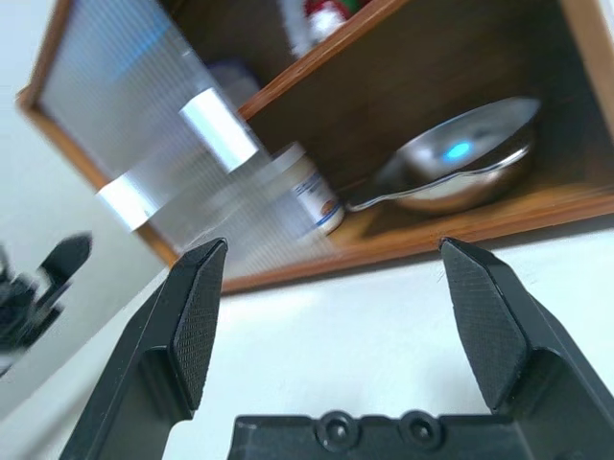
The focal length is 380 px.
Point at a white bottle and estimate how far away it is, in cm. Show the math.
Pixel: (314, 194)
Edge pixels: (284, 151), (337, 226)
Size in the image = √((337 − 284)² + (226 − 151)²) = 92 px
Actual size ≈ 9.5 cm
Distance from the camera = focal length × actual size ÷ size in the image = 380 × 9.5 ÷ 92 = 39.2 cm
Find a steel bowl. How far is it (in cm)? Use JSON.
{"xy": [451, 182], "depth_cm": 24.8}
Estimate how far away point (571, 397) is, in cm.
6.4
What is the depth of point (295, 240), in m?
0.359
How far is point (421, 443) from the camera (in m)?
0.063
